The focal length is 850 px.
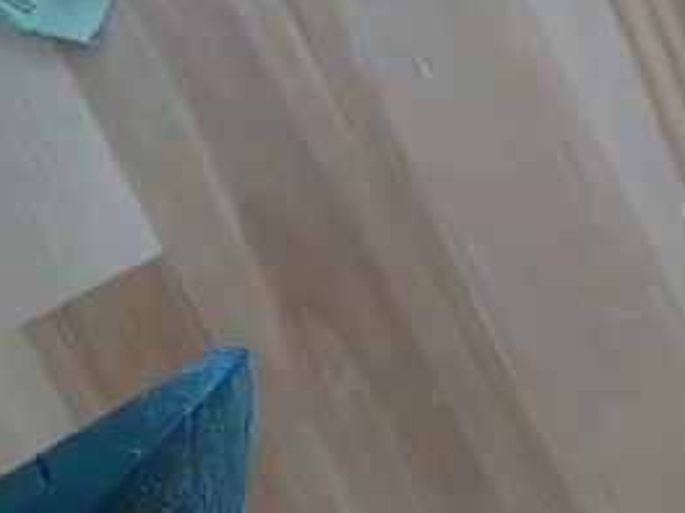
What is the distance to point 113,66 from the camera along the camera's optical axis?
172 millimetres

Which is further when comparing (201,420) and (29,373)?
(29,373)

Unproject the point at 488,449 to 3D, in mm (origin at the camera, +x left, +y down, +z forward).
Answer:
(-30, 39, 170)

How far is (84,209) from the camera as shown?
173mm

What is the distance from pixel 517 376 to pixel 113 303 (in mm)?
82

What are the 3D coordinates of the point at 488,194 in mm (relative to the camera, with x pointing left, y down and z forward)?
(-30, -13, 169)

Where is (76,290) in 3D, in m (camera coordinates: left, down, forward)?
(0.052, 0.007, 0.174)

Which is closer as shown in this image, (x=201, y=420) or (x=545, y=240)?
(x=201, y=420)

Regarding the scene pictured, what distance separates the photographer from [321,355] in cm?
17.2

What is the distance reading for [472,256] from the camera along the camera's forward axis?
0.557 ft

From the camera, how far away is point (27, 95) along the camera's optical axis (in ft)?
0.568

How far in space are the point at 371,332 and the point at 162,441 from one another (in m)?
0.093

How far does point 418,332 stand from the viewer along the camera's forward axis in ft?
0.560

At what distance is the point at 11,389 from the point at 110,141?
53 mm

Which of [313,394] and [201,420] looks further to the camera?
[313,394]

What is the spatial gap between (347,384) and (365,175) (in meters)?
0.042

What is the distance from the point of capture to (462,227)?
6.68 inches

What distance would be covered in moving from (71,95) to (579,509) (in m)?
0.132

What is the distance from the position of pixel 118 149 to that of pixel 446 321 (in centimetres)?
7.4

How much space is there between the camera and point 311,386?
17.2 cm

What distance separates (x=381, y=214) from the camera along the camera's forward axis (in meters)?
0.170
